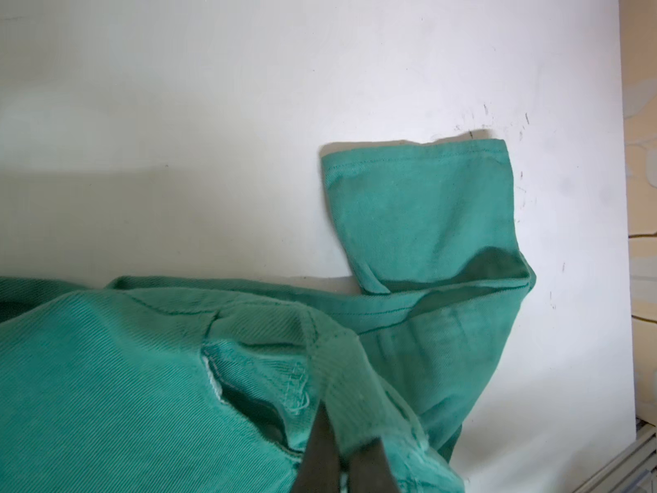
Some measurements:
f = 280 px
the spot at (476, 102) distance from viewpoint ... 30 centimetres.
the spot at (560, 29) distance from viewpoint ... 34 centimetres.
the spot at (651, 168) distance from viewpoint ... 42 centimetres.
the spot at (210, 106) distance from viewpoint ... 21 centimetres.
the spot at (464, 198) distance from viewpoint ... 27 centimetres.
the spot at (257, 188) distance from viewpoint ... 23 centimetres.
